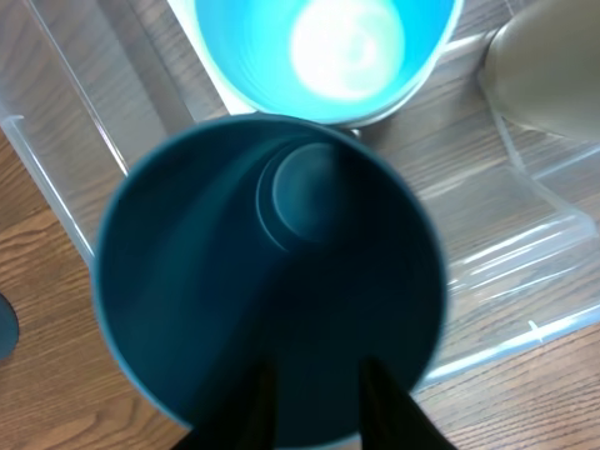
### how far left or right do the fingers have to go to be in line with the container at x=578, y=220
Right by 165 mm.

### How far does the hand need to go straight ahead to be even with the container at x=578, y=220?
162 mm.

